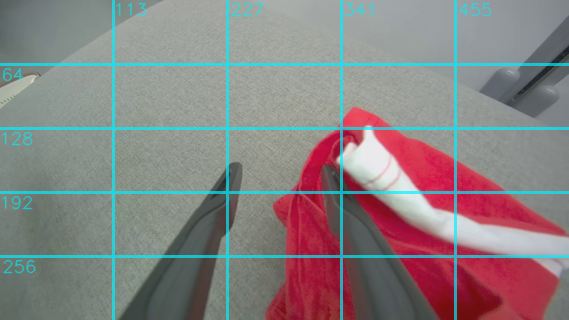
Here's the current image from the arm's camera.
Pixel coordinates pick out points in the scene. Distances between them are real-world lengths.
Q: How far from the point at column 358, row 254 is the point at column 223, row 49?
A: 11.6 inches
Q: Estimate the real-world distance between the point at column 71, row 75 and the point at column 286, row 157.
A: 13.6 inches
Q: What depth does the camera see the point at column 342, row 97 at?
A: 8.9 inches
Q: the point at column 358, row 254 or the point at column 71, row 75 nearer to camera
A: the point at column 358, row 254
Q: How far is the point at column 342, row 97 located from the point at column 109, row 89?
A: 11.2 inches
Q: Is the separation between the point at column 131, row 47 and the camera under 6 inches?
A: no
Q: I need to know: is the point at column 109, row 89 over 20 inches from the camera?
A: no
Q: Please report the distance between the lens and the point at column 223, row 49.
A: 11.2 inches
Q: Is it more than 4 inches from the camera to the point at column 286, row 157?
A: yes
